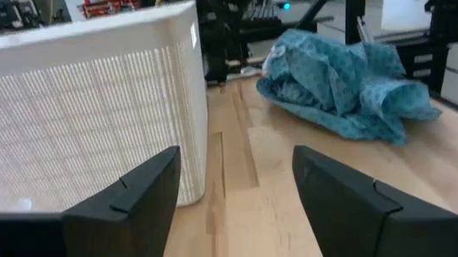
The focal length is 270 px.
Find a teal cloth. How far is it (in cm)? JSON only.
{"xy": [333, 81], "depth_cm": 40.5}
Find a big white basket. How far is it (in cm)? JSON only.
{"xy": [71, 97], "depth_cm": 25.9}
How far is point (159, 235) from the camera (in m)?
0.080
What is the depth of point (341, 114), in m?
0.426
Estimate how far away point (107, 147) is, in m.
0.282
